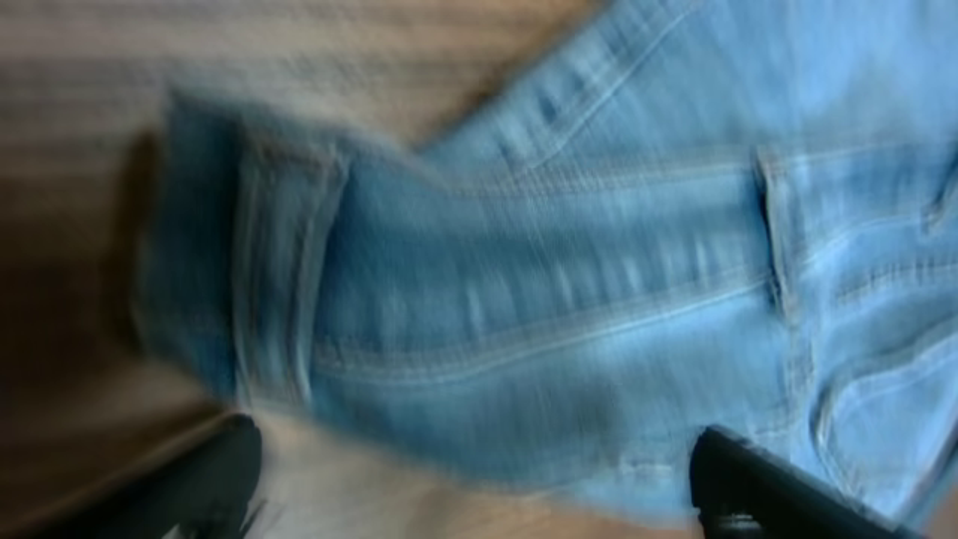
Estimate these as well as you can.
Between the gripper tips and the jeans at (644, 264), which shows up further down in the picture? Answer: the gripper tips
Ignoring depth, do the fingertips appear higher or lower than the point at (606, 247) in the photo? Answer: lower
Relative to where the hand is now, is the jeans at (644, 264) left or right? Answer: right
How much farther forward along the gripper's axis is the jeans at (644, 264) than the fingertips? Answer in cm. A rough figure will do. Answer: 7 cm
